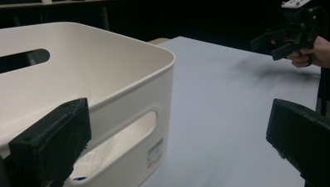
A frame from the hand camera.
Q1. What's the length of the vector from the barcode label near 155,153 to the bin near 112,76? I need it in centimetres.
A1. 14.6

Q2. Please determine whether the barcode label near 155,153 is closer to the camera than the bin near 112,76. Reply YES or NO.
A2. YES

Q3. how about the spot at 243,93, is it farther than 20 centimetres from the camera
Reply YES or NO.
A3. YES

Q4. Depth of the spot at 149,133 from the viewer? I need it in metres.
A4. 0.175

